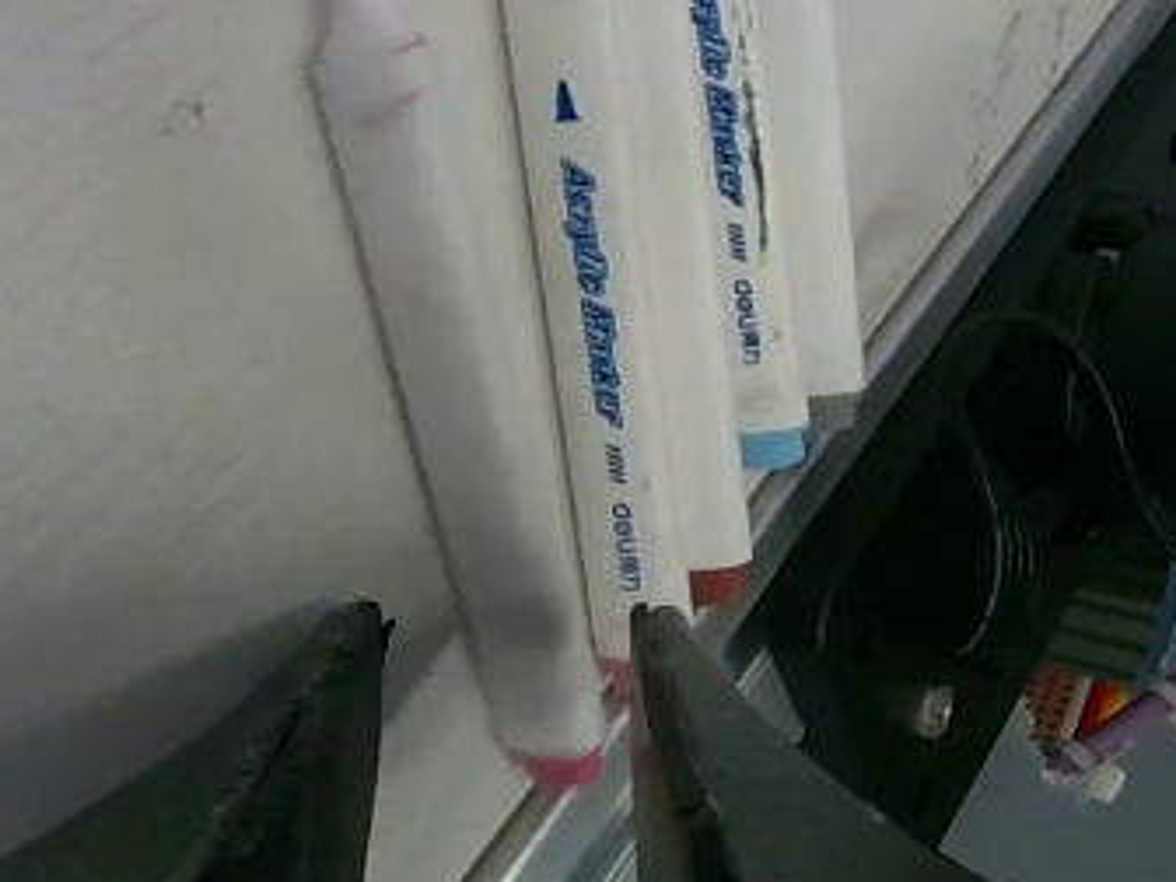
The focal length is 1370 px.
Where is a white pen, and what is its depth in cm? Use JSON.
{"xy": [495, 495], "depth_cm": 16.1}
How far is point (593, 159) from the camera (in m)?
0.158
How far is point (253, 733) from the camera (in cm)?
10.3
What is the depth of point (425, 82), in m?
0.146
